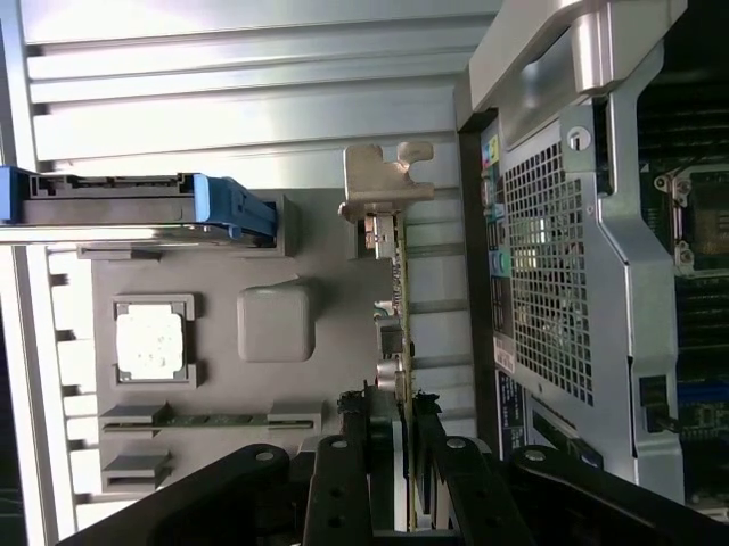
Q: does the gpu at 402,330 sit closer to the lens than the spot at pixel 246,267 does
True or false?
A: true
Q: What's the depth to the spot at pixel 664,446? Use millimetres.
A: 153 mm
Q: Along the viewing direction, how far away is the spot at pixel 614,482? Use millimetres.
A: 90 mm
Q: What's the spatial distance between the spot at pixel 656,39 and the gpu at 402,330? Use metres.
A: 0.131 m
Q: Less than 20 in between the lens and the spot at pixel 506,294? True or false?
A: true
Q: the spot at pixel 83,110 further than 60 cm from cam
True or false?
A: false
